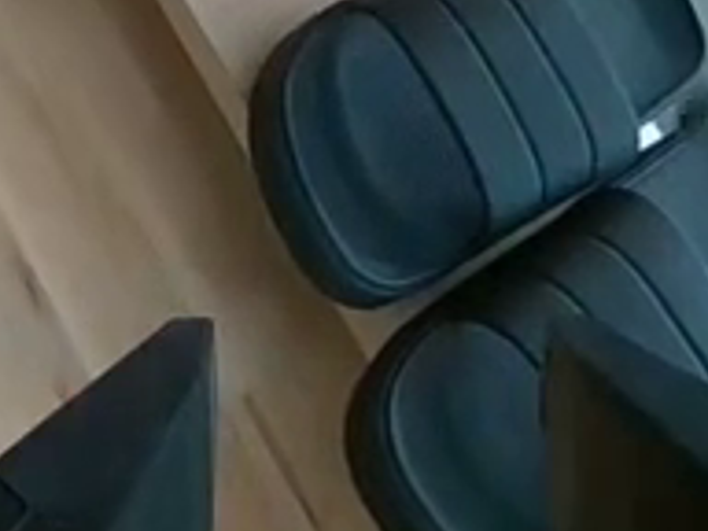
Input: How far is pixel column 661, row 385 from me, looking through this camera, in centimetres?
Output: 9.1
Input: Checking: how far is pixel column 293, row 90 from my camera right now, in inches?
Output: 13.7
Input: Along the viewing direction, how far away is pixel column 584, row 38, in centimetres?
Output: 39.6
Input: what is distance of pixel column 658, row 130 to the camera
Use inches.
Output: 20.9
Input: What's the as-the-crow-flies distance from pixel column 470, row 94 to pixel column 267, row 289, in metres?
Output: 0.105
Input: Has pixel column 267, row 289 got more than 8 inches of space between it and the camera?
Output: Yes.
